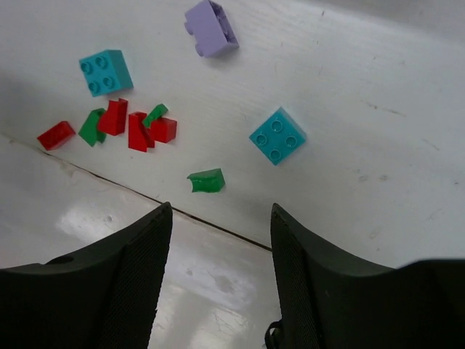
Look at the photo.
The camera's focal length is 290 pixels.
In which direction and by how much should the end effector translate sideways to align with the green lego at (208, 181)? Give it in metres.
0.016 left
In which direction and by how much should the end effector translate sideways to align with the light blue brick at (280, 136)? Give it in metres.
0.042 right
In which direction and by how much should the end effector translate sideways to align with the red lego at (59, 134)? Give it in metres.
0.169 left
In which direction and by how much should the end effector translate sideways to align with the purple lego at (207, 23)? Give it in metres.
0.011 left
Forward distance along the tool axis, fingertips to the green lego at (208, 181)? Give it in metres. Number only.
0.080
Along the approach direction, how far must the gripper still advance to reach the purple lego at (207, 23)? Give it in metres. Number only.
0.119
